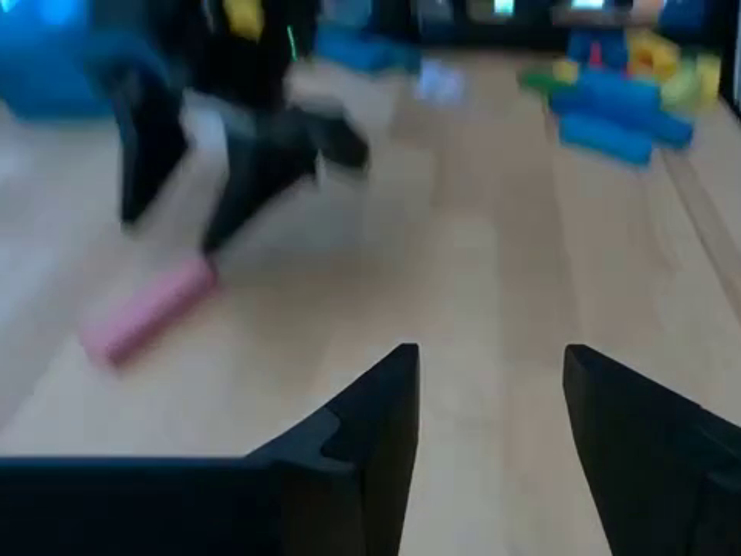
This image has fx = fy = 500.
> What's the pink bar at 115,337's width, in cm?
Somewhere near 2.4 cm.
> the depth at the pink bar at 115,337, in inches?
About 10.0 in from the camera.
